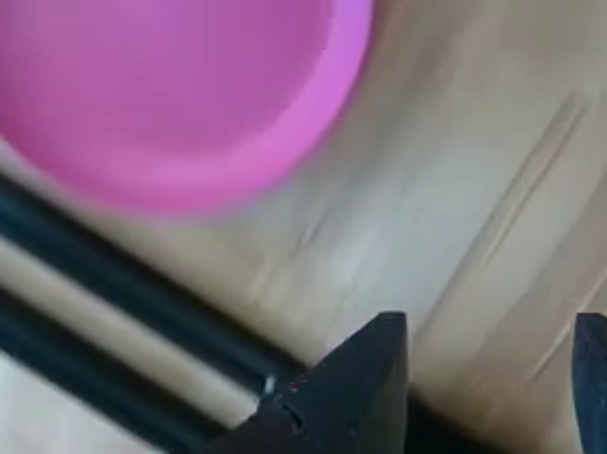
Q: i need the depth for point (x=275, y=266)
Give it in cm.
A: 33.8 cm
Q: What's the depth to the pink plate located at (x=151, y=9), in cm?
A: 32.5 cm
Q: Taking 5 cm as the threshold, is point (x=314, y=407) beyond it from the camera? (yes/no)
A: Yes
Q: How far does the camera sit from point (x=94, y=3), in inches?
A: 13.1 in
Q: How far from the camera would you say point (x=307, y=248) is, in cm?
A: 33.0 cm
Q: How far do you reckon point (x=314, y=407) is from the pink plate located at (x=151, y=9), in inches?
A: 11.1 in
